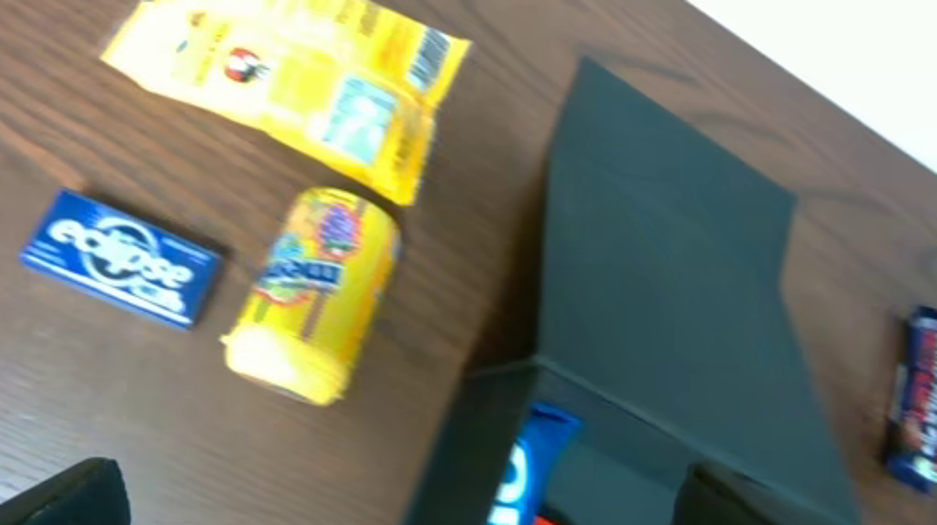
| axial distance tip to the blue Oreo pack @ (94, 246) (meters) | 0.174 |
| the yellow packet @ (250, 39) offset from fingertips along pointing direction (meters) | 0.258 |
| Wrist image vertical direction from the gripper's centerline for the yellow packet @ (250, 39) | up |
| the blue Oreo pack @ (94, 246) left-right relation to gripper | left |
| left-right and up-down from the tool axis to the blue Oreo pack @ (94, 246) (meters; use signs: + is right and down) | (-0.134, 0.030) |
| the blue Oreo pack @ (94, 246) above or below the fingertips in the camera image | above |
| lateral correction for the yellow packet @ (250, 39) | left |
